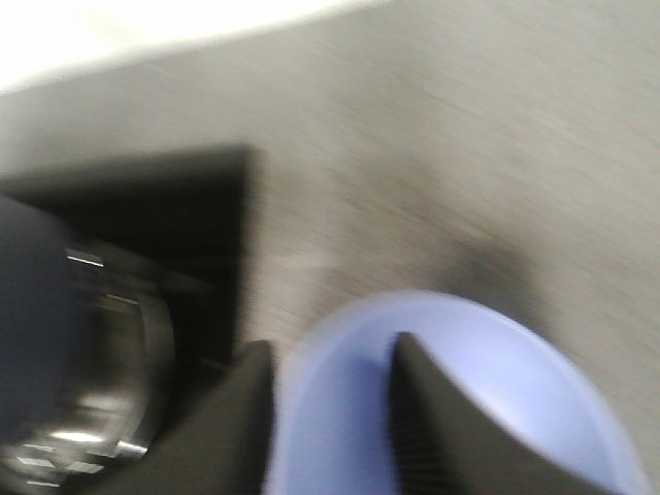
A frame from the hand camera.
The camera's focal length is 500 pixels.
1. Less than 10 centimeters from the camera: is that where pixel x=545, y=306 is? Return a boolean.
False
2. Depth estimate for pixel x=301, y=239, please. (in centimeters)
34.7 centimeters or so.
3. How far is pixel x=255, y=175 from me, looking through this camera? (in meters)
Estimated at 0.373 meters.
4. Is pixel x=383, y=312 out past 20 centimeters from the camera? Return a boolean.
True
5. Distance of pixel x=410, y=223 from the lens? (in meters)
Looks like 0.321 meters.
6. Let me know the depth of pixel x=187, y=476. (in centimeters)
Roughly 6.4 centimeters from the viewpoint.
